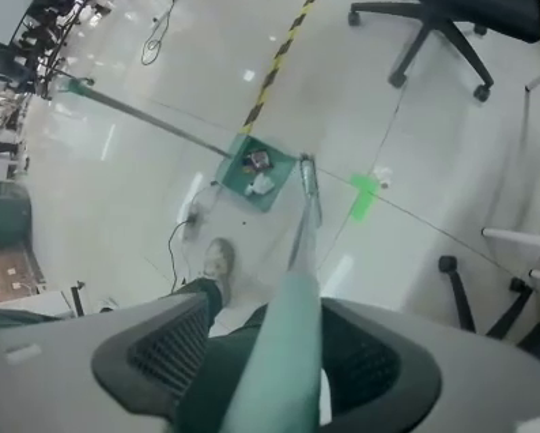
Need the closer of pixel (87, 116) and pixel (248, 198) to the camera. Answer in a sentence.
The closer one is pixel (248, 198).
how about pixel (415, 292), is it farther than 40 inches from the camera
no
What's the as-the-crow-flies distance from pixel (150, 158) to pixel (415, 292)? Tell me briefly.
Straight line: 55.2 inches.
How far does pixel (396, 123) lie from the point of view of this shot? Tell me briefly.
Depth: 25.9 inches.
